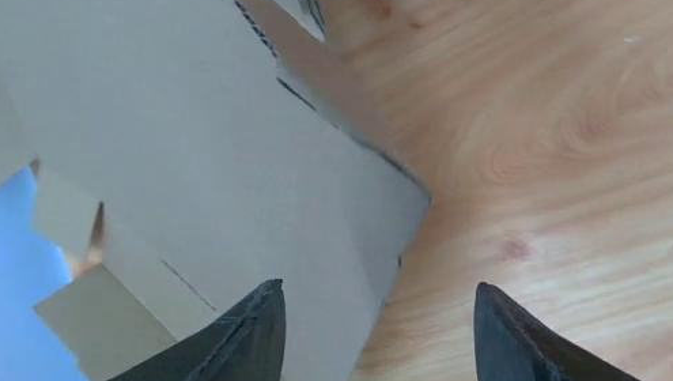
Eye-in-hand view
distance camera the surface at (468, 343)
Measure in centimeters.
I'd estimate 34.5 centimetres.

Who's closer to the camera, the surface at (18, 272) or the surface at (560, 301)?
Going with the surface at (560, 301).

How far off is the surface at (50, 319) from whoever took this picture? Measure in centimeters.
44.9 centimetres or so.

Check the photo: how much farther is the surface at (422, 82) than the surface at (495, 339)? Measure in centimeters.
Approximately 22.6 centimetres.

